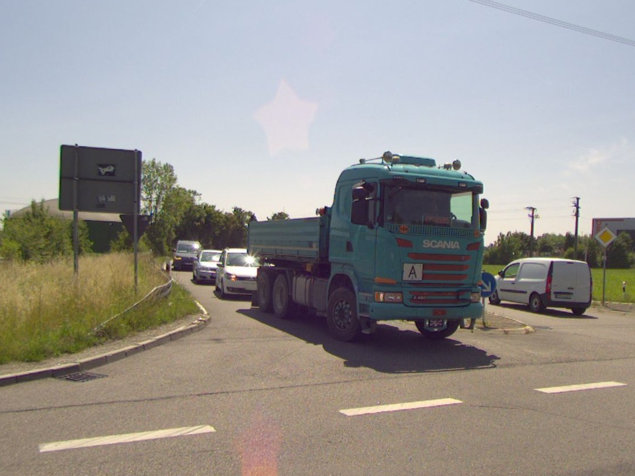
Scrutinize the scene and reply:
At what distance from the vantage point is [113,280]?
1694cm

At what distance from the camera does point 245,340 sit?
1027 cm

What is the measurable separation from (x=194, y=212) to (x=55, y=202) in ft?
215

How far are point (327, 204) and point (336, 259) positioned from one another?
4.08 ft

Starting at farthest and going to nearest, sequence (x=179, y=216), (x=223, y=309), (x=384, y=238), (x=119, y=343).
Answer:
1. (x=179, y=216)
2. (x=223, y=309)
3. (x=384, y=238)
4. (x=119, y=343)

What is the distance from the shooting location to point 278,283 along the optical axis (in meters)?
14.2

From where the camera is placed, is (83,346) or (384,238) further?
(384,238)

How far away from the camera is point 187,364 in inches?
314

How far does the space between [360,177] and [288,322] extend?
3816 mm

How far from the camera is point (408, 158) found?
10987 millimetres

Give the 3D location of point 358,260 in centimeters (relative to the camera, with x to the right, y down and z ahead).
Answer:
(75, 40, 1047)

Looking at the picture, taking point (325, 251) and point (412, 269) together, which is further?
point (325, 251)

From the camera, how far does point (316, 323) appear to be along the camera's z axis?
1260 cm

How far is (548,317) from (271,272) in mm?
7838

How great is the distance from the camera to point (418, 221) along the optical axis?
10089 mm

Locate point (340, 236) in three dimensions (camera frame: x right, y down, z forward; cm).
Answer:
(44, -2, 1113)

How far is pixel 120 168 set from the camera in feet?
48.2

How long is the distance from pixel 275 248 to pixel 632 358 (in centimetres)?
792

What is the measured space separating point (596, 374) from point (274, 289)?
7.96 meters

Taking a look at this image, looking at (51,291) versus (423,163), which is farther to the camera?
(51,291)

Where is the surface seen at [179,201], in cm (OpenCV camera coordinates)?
(-1622, -408, 6636)

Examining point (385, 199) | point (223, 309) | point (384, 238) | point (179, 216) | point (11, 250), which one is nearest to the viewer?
point (384, 238)

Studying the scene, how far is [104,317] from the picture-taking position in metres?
10.1
